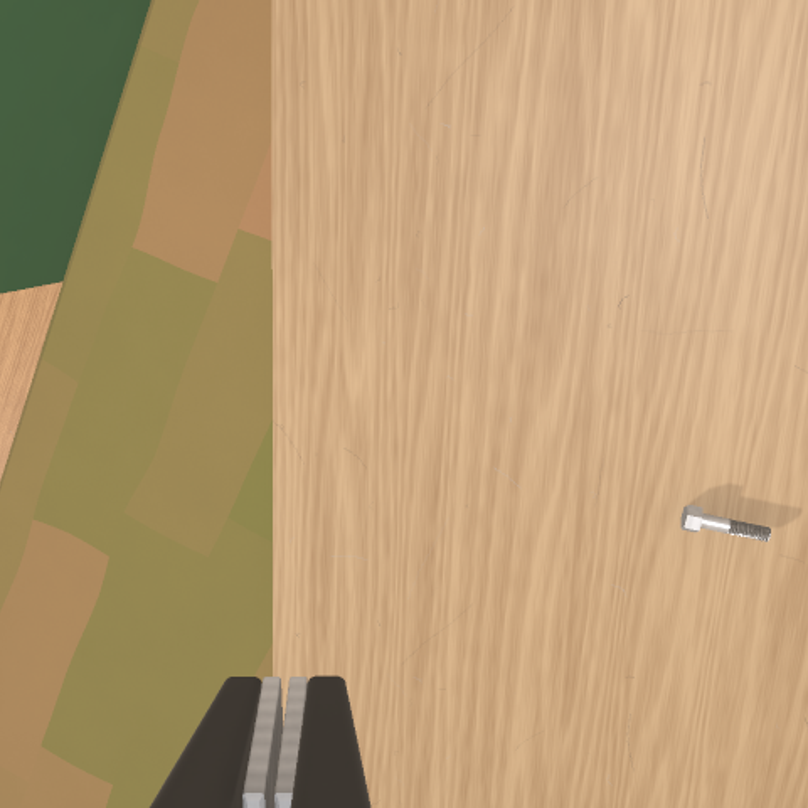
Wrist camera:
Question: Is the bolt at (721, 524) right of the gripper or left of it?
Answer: The answer is right.

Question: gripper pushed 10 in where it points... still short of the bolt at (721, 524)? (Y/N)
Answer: N.

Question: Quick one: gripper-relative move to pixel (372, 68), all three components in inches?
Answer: Head 0.5 in to the right, 3.3 in up and 5.2 in forward.

